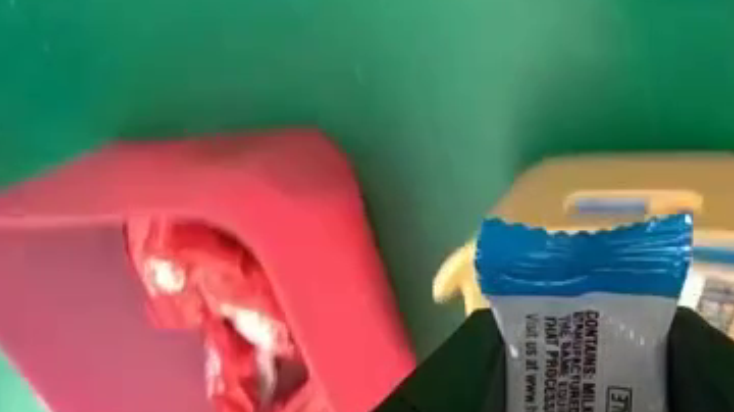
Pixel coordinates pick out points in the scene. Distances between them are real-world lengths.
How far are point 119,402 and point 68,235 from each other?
74 mm

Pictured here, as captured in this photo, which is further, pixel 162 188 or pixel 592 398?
pixel 162 188

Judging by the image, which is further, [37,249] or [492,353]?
[37,249]

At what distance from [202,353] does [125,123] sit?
11.4 cm

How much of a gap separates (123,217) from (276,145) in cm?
5.4

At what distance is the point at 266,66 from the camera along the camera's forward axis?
0.752 ft

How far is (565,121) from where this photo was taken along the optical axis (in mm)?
196

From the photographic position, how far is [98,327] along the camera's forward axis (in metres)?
0.283

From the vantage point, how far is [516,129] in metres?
0.205

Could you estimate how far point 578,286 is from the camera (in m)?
0.089

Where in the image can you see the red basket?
(56,243)

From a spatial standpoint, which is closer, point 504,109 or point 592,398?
point 592,398

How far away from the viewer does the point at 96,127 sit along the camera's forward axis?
275 millimetres

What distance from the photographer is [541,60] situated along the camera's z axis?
0.189 meters

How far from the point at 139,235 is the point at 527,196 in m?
0.153

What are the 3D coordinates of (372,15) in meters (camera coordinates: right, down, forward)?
(0.002, -0.057, 0.204)

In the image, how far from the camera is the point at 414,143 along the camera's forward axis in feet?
0.730

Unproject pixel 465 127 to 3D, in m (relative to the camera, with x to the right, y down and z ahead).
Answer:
(0.032, -0.025, 0.211)
